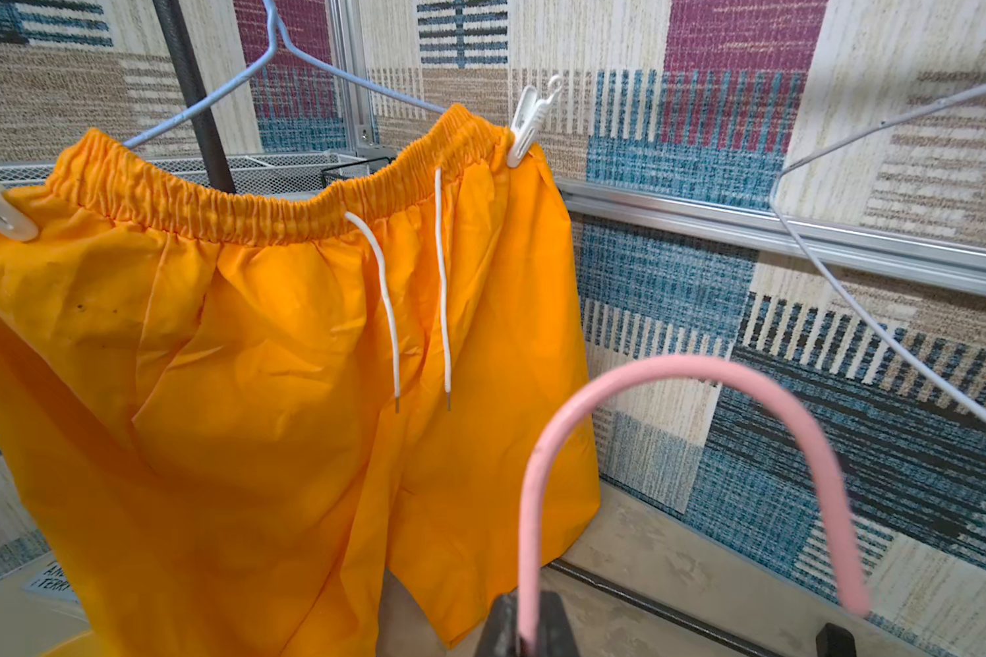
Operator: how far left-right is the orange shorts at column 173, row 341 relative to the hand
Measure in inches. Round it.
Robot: 9 to the left
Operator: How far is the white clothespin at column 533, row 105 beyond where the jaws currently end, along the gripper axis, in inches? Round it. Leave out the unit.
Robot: 14
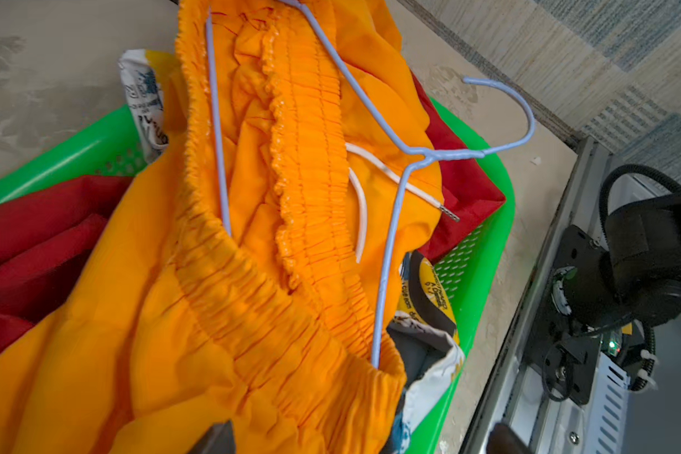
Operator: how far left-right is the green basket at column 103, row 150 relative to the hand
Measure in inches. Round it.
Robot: 6 to the left
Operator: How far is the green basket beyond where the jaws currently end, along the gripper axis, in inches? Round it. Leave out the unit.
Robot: 6
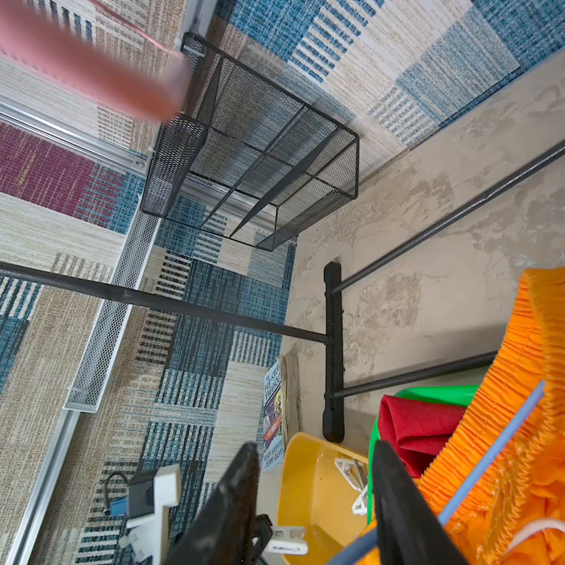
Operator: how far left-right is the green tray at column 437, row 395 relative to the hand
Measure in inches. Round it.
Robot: 5 to the right
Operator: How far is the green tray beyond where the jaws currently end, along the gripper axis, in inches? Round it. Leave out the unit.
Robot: 7
